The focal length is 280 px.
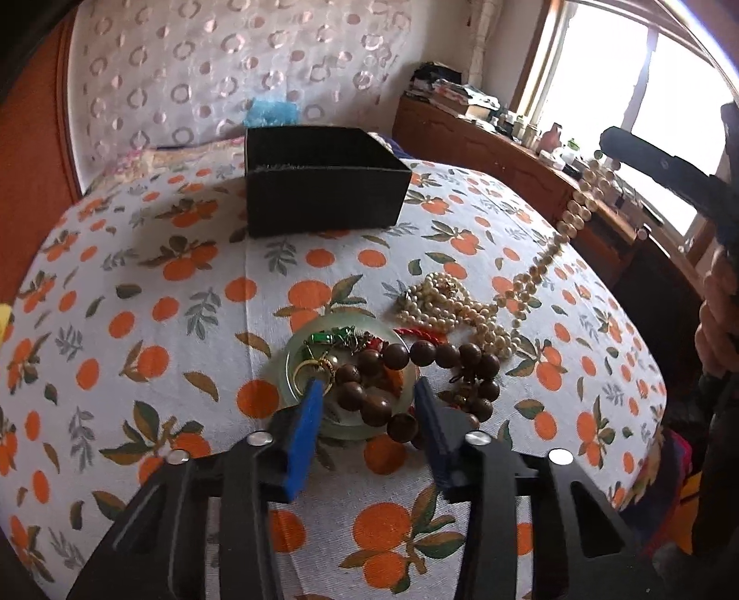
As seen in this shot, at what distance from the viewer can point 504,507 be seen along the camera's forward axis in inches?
2.02

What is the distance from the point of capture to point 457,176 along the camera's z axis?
15.25 inches

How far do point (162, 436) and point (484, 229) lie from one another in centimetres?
33.6

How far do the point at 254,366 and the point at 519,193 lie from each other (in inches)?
59.68

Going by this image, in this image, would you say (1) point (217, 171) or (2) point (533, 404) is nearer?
(2) point (533, 404)

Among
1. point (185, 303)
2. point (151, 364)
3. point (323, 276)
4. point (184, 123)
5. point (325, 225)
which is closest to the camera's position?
point (151, 364)

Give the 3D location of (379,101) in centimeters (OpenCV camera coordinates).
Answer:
(8.6, -162.6, 172.3)

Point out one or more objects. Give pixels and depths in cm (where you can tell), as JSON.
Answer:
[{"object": "orange-print cloth", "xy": [138, 323], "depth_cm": 13.5}, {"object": "wooden bead bracelet", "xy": [402, 374]}, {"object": "pearl necklace", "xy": [452, 309]}, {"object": "pale green bangle", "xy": [295, 351]}, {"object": "black box", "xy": [323, 199], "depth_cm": 19.7}]

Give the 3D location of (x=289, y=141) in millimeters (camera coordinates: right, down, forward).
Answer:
(-84, -183, 251)

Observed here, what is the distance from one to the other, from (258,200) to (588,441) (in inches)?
11.65

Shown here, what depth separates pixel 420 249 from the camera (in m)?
0.235

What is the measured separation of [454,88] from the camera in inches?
51.34

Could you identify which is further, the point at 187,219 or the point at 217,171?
the point at 217,171

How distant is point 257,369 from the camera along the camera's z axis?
139mm

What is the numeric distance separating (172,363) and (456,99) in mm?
1954

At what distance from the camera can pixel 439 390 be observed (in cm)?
15.4

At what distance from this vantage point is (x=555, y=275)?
0.894 feet

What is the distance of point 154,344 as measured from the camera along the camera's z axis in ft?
0.429
